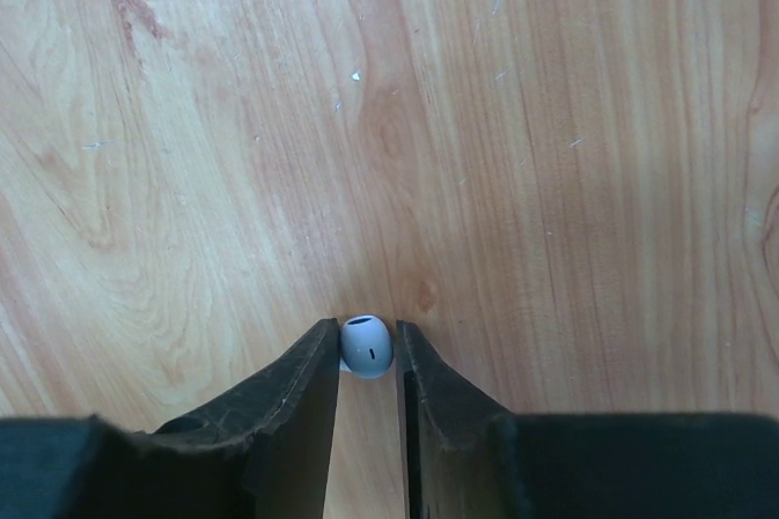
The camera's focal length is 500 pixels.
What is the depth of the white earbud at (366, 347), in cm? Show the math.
Physical span ≈ 1.9 cm
Edge pixels: (366, 314), (366, 378)
Apparent span = 378 − 314 = 64 px
Distance = focal length × physical span ÷ apparent span = 500 × 1.9 ÷ 64 = 14.8 cm
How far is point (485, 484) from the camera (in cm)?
4.1
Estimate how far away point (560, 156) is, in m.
0.129
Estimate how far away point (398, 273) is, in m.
0.146
